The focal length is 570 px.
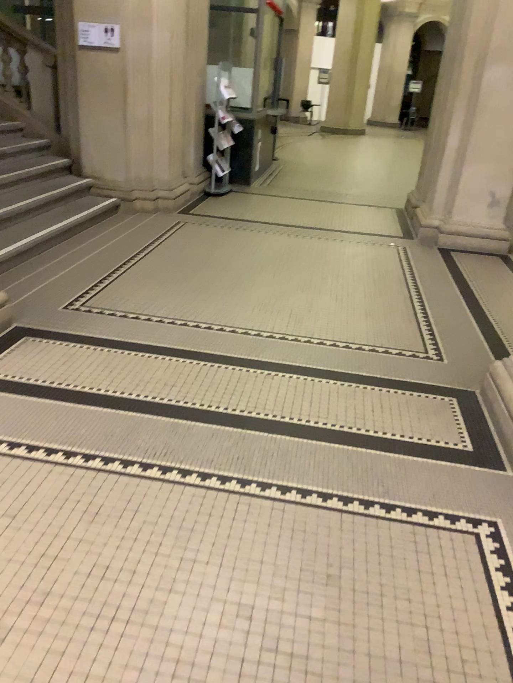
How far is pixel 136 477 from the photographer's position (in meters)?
2.21

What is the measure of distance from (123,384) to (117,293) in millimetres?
1292

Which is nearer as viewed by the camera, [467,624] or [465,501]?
[467,624]

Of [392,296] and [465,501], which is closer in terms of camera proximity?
[465,501]

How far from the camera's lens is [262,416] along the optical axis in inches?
106

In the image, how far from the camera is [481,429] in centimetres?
274

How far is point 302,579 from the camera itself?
72.1 inches

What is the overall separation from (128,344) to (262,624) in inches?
76.6

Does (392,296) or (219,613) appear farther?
(392,296)

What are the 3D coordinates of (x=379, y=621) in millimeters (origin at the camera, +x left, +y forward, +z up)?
(-373, 1701, -866)

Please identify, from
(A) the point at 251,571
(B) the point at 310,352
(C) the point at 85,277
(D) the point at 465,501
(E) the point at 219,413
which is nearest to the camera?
(A) the point at 251,571

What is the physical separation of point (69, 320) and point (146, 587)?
2124mm

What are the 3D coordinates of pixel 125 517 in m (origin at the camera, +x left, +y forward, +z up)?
(0.46, 2.01, -0.65)

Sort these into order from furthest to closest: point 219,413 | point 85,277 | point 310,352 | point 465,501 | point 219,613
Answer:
1. point 85,277
2. point 310,352
3. point 219,413
4. point 465,501
5. point 219,613

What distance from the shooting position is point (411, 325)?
3.91 meters

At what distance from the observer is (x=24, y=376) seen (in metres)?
2.86

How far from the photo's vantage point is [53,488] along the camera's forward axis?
6.95 ft

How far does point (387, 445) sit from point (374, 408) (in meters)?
0.32

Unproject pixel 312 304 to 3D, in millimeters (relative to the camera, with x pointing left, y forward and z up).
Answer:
(-414, 4102, 217)

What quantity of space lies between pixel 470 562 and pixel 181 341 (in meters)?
1.99

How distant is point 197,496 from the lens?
84.4 inches

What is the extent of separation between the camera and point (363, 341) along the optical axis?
11.7 feet

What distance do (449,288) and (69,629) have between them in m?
3.97
